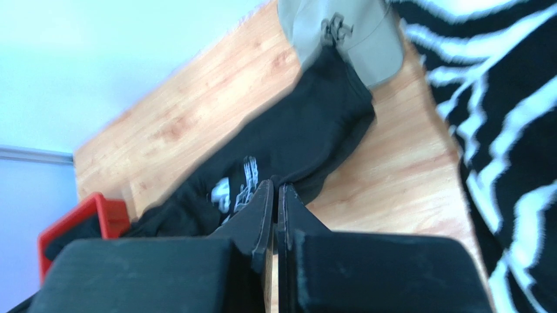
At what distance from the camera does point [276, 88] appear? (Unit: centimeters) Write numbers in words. Fifty-six centimetres
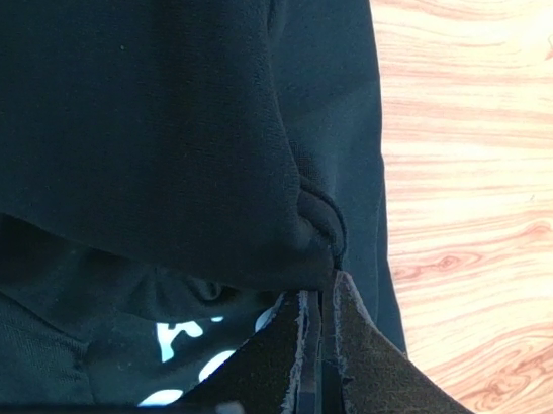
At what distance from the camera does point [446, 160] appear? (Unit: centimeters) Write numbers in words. Twenty-four centimetres
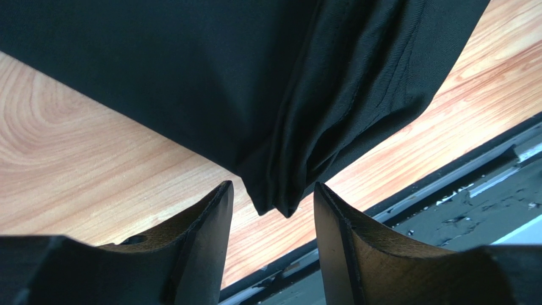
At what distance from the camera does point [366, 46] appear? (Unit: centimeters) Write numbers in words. Fourteen centimetres
